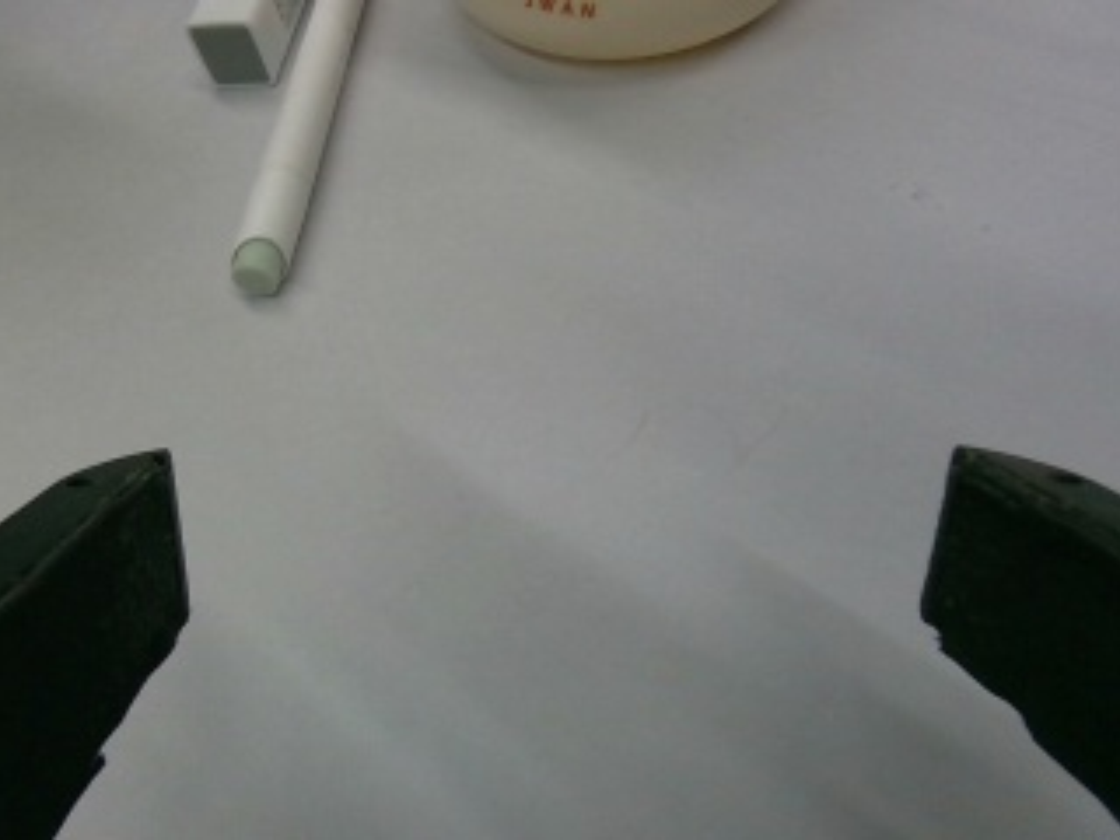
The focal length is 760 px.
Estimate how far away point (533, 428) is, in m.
0.14
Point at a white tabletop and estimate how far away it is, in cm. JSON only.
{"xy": [652, 351], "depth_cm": 14.9}
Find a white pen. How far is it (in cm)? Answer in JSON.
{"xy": [299, 148], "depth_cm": 17.9}
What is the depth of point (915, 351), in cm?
14.1
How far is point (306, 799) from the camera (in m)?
0.12
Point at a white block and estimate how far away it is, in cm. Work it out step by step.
Position in the image: (250, 40)
Endpoints: (194, 43), (288, 43)
Apparent size = 288 − 194 = 94 px
Physical size ≈ 2.5 cm
Distance from the camera = focal length × physical size ÷ apparent size = 760 × 2.5 ÷ 94 = 20.2 cm
